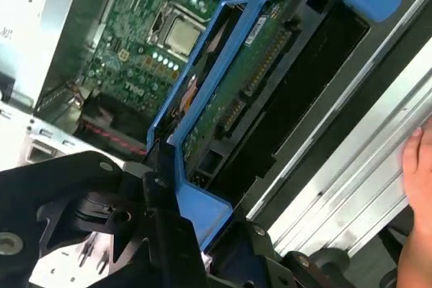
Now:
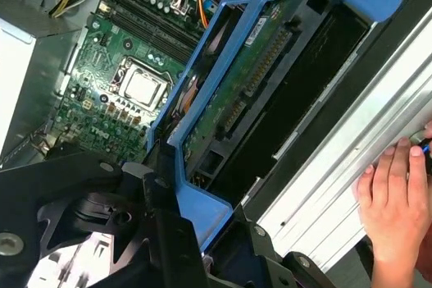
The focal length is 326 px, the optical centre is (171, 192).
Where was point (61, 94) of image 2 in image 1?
[94, 47]
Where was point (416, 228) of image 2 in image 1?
out of view
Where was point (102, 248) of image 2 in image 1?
hidden
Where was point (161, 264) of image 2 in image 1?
on the gripper
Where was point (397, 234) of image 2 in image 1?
out of view
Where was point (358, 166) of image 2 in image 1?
[405, 129]
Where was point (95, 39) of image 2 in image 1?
out of view
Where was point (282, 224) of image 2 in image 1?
[320, 193]
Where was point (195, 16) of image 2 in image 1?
out of view
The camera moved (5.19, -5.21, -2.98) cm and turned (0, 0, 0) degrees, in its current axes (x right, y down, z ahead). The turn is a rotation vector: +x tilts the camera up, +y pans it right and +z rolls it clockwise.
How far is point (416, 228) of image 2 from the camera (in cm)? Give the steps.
In image 1: out of view, so can't triangulate
Depth by eye ~ 47.9 cm
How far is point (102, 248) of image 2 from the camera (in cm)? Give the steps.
In image 1: hidden, so can't triangulate
Depth by eye ~ 54.7 cm
